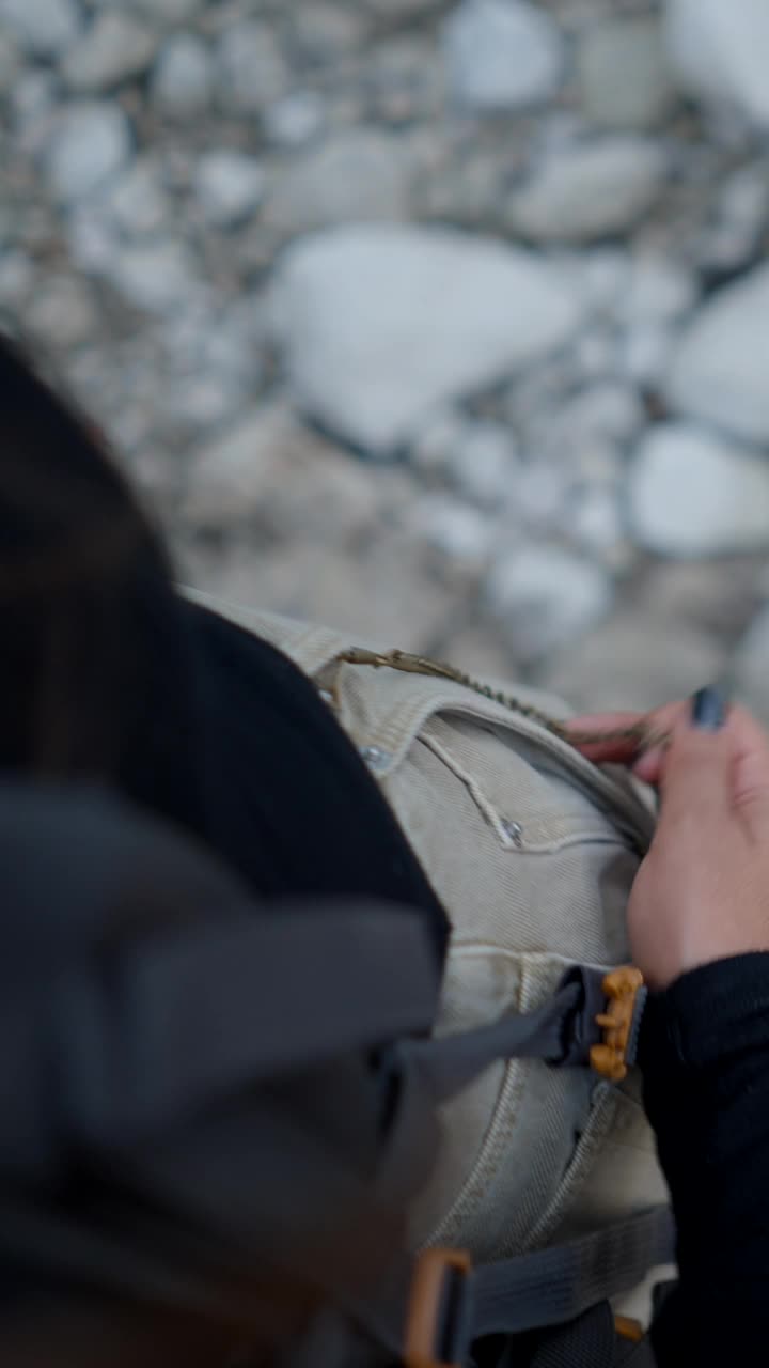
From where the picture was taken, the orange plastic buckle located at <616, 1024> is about seventy-seven centimetres away.
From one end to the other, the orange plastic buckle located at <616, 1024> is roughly five centimetres.
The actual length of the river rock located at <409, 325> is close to twenty-five centimetres.
